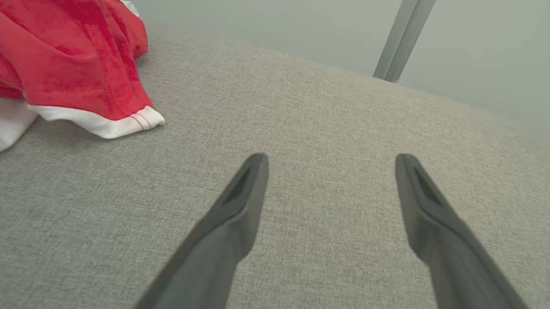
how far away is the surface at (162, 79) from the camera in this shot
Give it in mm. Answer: 318 mm.
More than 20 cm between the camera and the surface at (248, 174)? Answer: No.
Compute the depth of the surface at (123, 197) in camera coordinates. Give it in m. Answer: 0.213 m.
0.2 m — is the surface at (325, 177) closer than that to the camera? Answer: No.
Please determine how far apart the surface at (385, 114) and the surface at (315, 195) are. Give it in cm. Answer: 16.4 cm.
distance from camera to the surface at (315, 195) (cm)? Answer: 23.6 cm.
